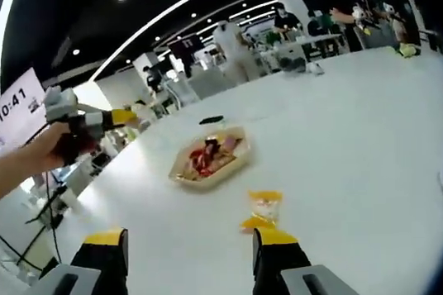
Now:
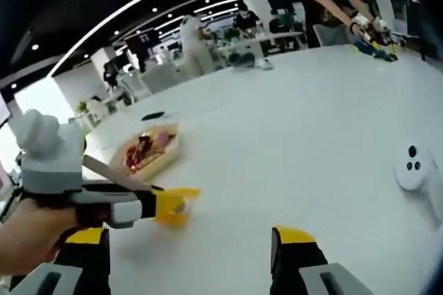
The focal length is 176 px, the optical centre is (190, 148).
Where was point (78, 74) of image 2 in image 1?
[121, 79]
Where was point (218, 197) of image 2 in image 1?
[296, 200]
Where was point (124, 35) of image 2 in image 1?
[165, 40]
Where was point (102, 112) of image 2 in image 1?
[149, 116]
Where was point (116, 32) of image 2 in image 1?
[157, 38]
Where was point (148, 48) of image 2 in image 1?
[191, 53]
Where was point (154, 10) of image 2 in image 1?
[194, 15]
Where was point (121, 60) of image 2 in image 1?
[164, 65]
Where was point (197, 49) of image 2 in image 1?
[241, 54]
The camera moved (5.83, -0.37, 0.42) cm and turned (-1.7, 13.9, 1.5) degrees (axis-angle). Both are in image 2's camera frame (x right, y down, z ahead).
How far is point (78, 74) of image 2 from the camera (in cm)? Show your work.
Same point in image 1: (121, 79)
Lens distortion: too large to triangulate
Depth by eye ≈ 453.8 cm
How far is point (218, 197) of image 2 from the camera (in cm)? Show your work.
Same point in image 1: (296, 200)
Lens distortion: too large to triangulate
Depth by eye ≈ 23.6 cm
